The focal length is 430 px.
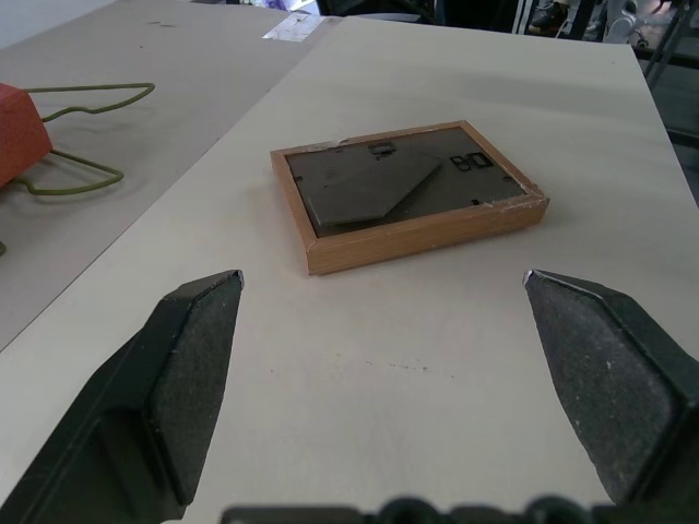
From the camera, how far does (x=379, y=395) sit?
0.201 meters

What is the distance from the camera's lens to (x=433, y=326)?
230 millimetres

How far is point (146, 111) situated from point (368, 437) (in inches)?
14.50

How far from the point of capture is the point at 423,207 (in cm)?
26.6

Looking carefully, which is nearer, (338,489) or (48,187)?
(338,489)

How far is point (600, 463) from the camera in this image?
7.5 centimetres

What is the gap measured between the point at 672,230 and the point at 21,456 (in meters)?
0.384

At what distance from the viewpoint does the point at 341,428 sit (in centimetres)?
18.9

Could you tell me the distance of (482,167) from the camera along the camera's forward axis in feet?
0.972

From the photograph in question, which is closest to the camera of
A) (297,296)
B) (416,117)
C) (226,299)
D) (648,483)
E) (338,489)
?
(648,483)

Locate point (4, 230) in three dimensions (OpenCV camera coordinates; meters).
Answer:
(-0.231, -0.023, 0.285)

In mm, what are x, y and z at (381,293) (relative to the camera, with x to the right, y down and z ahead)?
(18, 16, 248)

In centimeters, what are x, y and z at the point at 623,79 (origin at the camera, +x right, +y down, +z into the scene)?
(30.6, -20.9, 47.6)

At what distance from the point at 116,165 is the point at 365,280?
23.0cm

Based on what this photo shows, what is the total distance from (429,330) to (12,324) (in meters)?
0.225

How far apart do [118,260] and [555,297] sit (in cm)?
25.7

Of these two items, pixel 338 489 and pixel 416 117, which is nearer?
pixel 338 489

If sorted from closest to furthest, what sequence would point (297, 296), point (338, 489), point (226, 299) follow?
1. point (226, 299)
2. point (338, 489)
3. point (297, 296)

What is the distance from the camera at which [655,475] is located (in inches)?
2.49

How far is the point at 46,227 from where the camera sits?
288 millimetres

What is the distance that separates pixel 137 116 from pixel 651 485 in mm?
448

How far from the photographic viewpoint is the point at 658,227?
0.288 m

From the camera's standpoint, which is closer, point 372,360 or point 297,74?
point 372,360
